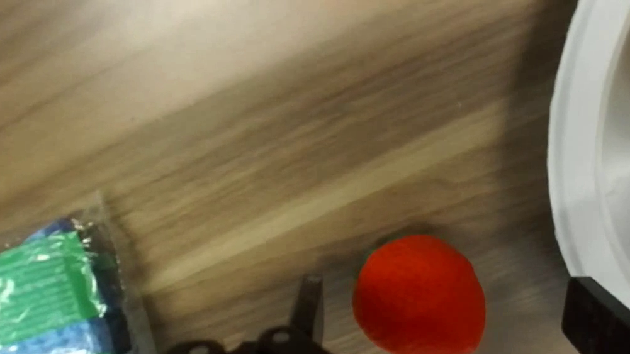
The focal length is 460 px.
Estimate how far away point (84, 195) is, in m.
0.17
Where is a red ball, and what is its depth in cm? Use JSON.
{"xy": [419, 298], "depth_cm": 14.4}
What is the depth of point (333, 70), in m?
0.15
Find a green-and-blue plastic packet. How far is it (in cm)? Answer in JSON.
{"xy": [36, 345], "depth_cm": 15.0}
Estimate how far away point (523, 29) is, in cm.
15.1
